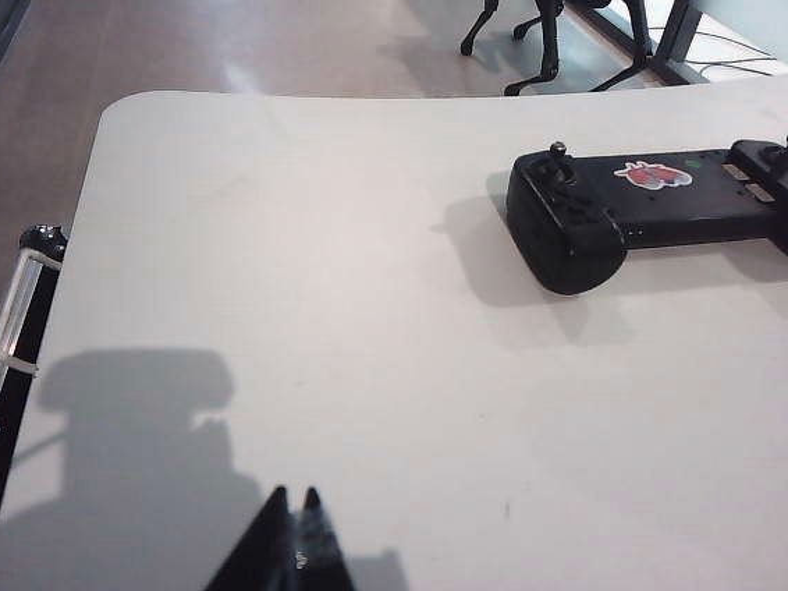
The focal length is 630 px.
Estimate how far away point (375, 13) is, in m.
2.599
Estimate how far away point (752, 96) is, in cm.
59.4
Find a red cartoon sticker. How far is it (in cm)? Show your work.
Position in the image: (650, 176)
Endpoints: (616, 171), (690, 182)
Apparent size = √((690 - 616)² + (182 - 171)²) = 75 px
Actual size ≈ 4.9 cm
Depth = focal length · actual size / apparent size = 630 · 4.9 / 75 = 41.2 cm
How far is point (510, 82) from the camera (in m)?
2.162
